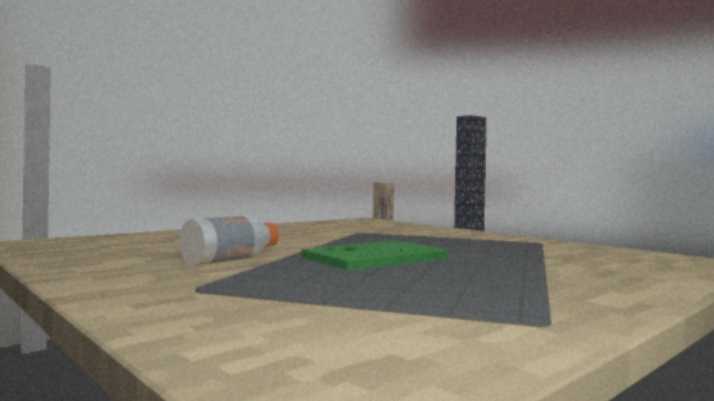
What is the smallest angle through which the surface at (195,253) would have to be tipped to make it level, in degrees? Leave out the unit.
89
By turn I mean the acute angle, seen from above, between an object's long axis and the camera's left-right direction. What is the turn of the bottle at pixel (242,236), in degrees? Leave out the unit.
48
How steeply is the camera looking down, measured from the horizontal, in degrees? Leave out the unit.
3
